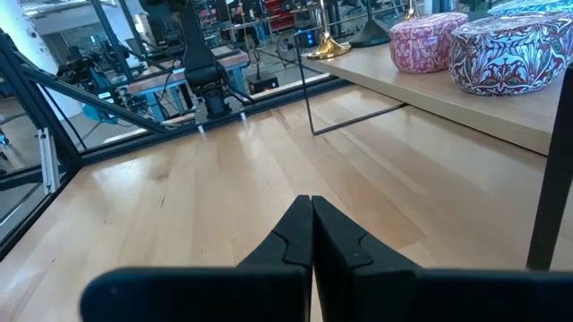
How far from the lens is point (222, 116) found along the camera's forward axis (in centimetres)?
71.5

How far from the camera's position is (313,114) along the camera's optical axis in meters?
0.638

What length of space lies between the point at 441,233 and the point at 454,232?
0.039ft

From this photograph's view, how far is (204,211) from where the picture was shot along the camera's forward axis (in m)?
0.405

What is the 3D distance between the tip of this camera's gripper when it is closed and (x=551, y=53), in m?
0.156

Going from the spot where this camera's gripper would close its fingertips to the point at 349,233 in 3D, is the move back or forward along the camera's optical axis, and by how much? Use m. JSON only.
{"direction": "back", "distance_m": 0.035}

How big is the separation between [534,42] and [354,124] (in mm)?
391

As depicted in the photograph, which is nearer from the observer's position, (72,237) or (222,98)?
(72,237)

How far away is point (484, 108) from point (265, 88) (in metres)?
2.644

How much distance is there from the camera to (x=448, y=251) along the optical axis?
0.858ft

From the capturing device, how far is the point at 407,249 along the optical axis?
0.274 metres

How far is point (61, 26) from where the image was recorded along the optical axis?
410.8cm

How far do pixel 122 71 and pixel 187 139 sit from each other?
171.3 centimetres

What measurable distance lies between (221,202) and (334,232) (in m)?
0.359

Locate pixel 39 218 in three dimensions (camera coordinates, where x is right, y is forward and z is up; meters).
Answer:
(-0.429, 0.503, -0.105)

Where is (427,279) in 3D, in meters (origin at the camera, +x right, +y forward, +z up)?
(0.017, 0.035, -0.015)

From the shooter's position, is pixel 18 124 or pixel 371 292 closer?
pixel 371 292

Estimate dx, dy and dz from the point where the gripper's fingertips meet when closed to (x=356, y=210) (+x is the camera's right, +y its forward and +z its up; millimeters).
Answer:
(73, 227, -42)

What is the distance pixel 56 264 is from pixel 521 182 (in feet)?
1.879

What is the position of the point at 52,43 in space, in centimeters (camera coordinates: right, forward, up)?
(-338.4, 418.1, 167.8)

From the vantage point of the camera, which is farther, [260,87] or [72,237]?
[260,87]

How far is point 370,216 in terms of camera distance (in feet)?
1.064

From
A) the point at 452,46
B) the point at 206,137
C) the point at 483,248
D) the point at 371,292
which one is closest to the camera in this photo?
the point at 371,292

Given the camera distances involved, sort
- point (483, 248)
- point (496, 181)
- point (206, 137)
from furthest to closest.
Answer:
point (206, 137)
point (496, 181)
point (483, 248)

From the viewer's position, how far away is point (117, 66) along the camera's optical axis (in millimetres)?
2192

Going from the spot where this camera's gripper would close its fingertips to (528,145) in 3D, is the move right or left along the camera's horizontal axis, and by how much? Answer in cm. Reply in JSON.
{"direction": "right", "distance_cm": 11.2}

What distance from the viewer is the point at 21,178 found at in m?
0.668
